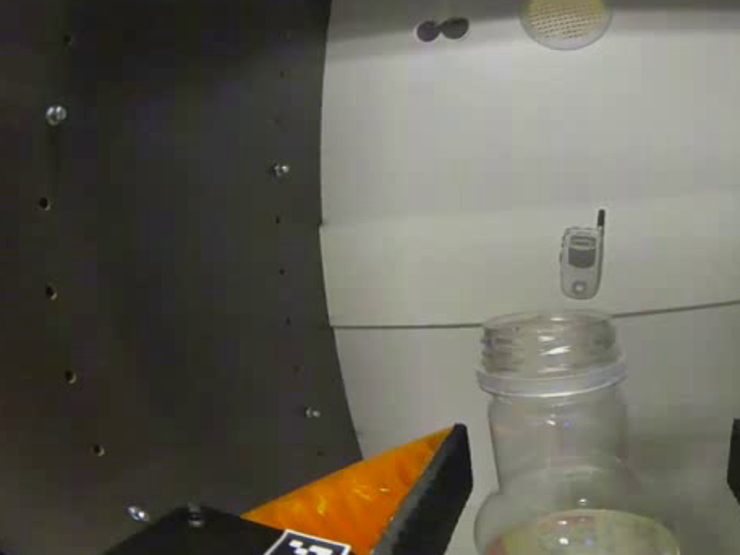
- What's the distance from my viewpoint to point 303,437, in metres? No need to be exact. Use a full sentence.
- The z-distance from the camera to point 303,437 is 0.30 metres.
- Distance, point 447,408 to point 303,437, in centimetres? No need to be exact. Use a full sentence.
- The actual distance between point 447,408 and point 303,437 is close to 10 centimetres.
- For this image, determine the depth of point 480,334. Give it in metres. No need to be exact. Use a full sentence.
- Looking through the camera, point 480,334 is about 0.32 metres away.
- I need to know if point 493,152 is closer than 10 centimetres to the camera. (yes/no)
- No.
